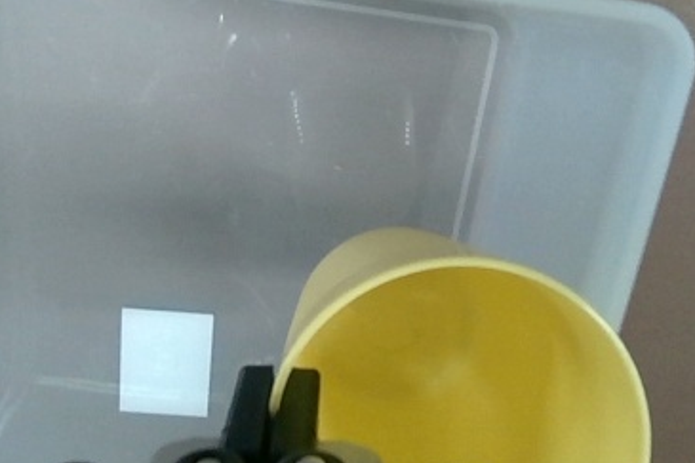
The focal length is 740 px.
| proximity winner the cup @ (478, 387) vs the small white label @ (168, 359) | The cup |
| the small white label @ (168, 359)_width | 1.4 inches |
